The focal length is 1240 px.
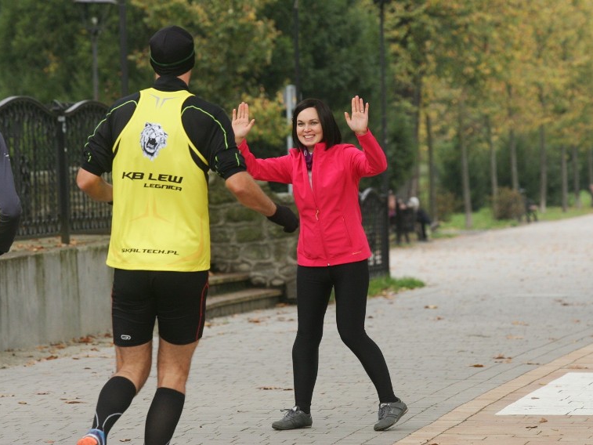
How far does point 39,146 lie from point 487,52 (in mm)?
22696

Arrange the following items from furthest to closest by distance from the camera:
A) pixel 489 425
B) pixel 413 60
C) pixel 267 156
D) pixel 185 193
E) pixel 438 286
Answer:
pixel 413 60, pixel 267 156, pixel 438 286, pixel 489 425, pixel 185 193

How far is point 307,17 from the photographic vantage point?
25.8 meters

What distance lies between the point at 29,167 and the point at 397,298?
559cm

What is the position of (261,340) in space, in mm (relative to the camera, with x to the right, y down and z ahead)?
(-315, 1052, 11097)

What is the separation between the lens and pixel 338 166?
255 inches

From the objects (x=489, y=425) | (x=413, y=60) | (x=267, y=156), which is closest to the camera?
(x=489, y=425)

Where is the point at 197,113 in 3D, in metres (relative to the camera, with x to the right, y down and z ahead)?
(-0.38, -0.41, 4.73)

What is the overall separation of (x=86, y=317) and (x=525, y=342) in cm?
403

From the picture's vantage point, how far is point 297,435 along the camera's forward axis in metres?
6.45

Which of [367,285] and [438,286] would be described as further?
[438,286]

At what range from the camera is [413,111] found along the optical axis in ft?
107

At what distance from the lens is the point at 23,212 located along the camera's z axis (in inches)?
435

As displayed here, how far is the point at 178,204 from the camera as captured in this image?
187 inches

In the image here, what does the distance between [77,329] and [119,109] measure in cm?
683

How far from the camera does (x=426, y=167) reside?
63262mm

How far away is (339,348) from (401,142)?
1765 centimetres

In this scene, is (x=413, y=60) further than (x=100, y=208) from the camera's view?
Yes

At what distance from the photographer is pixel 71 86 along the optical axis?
102 feet

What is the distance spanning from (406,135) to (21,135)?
1725 cm

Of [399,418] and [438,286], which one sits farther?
[438,286]

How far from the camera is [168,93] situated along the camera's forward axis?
4828 millimetres

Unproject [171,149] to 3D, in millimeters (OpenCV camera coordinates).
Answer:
(-475, -278, 4715)
